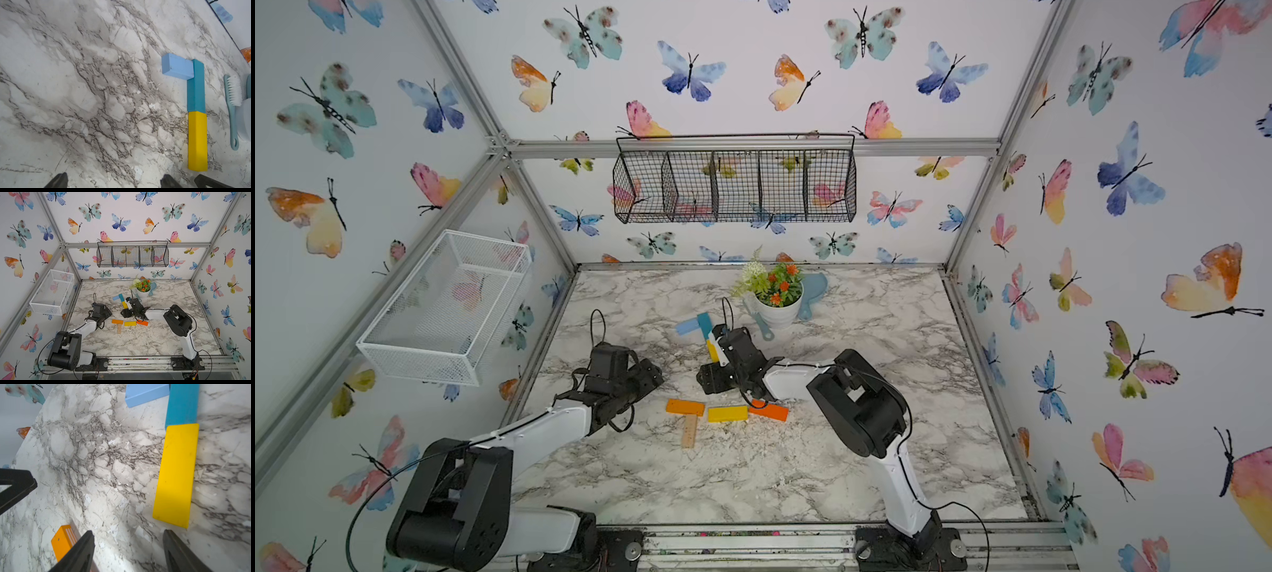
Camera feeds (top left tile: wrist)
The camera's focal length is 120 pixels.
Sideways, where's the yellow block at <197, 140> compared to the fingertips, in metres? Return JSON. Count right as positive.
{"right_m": 0.138}
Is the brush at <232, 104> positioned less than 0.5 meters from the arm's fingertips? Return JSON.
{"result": true}
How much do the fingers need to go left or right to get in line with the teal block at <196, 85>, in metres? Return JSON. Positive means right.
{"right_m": 0.146}
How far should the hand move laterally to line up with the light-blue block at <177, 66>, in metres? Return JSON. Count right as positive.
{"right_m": 0.104}
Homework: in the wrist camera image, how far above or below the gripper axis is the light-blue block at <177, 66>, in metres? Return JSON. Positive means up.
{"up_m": 0.058}
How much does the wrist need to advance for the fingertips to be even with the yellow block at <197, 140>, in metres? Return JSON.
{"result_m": 0.092}
